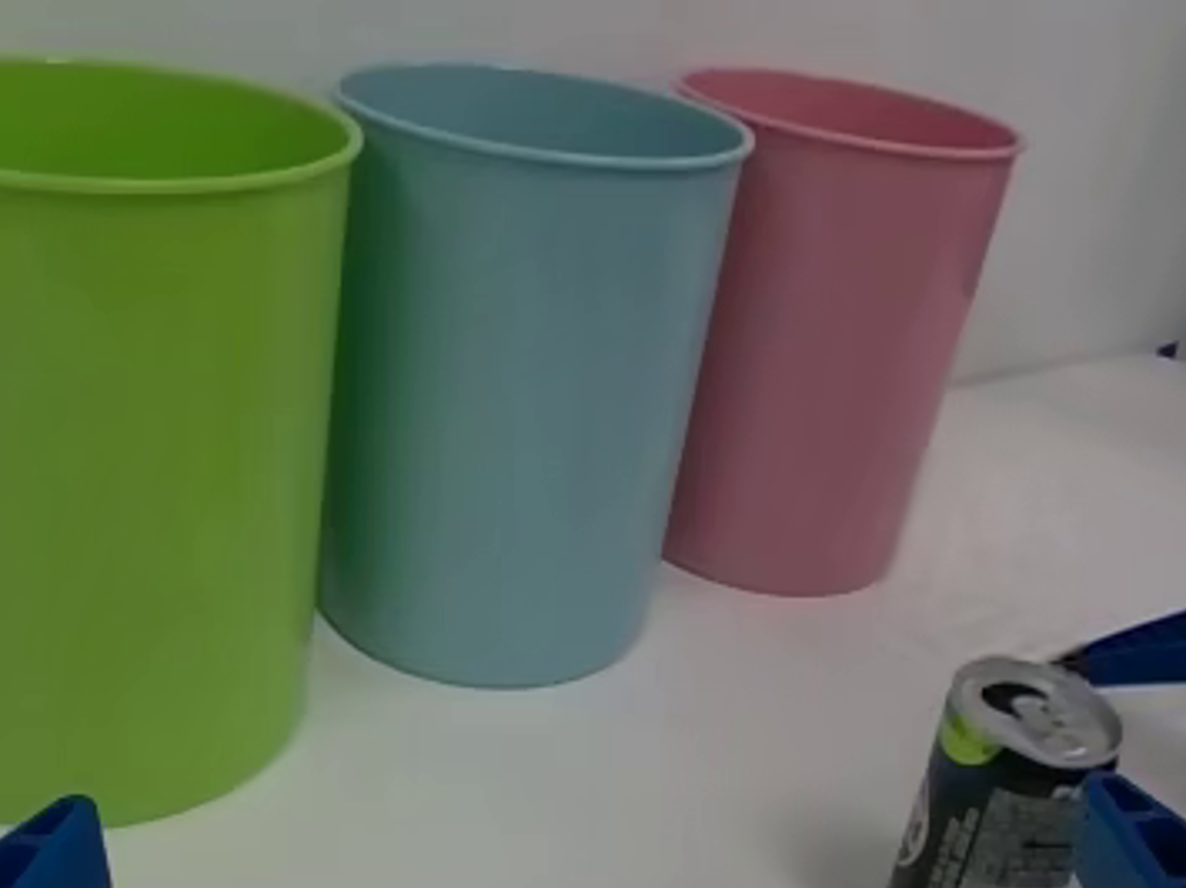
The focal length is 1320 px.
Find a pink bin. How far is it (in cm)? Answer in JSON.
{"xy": [850, 272], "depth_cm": 55.9}
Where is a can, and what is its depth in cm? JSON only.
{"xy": [990, 852], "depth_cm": 37.6}
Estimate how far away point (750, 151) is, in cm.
50.8
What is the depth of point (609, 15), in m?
0.626
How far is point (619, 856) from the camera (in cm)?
45.1
